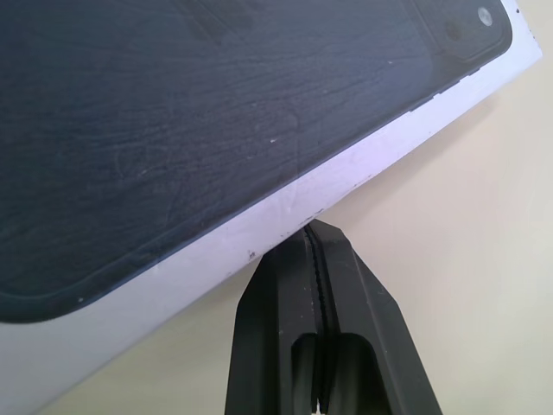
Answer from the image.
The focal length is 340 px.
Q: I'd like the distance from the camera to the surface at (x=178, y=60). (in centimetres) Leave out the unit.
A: 6.9
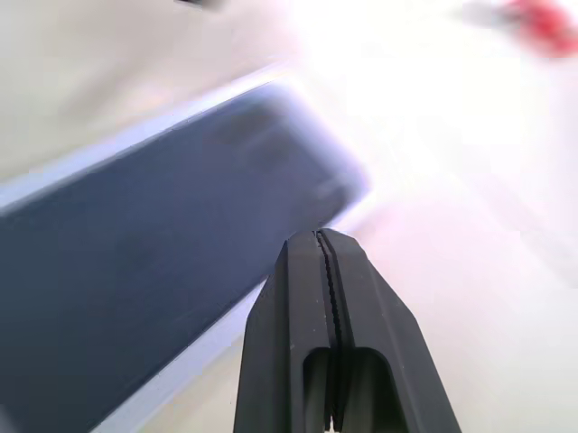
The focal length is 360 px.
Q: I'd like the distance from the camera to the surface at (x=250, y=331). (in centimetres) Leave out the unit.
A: 6.5
